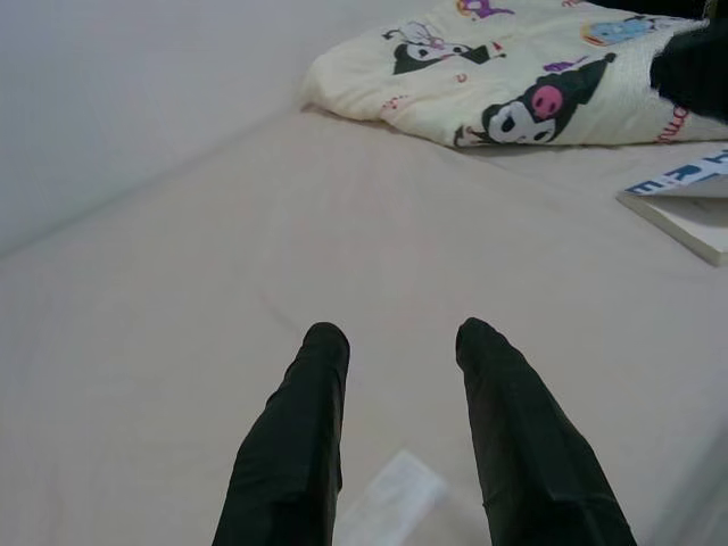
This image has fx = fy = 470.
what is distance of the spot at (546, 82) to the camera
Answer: ~24.9 inches
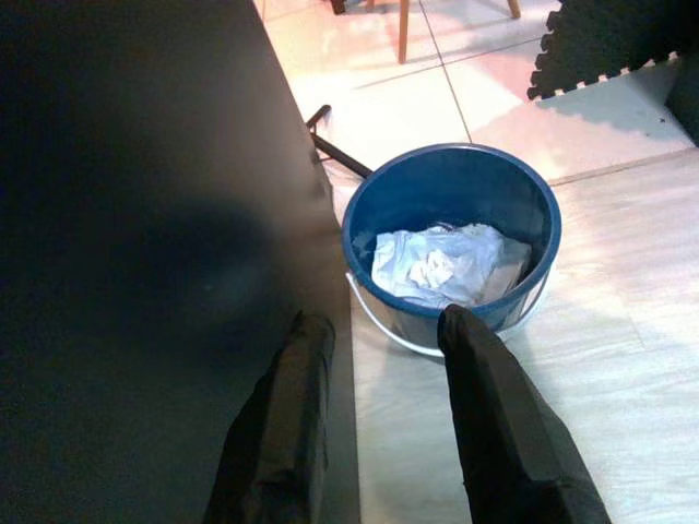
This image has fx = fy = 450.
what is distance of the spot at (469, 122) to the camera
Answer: ~41.9 inches
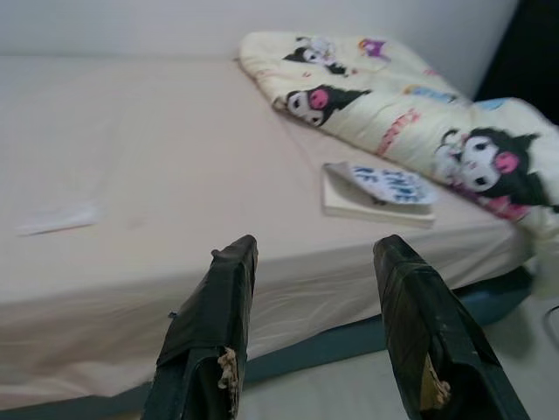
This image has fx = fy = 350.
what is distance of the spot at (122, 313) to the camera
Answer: ~21.2 inches
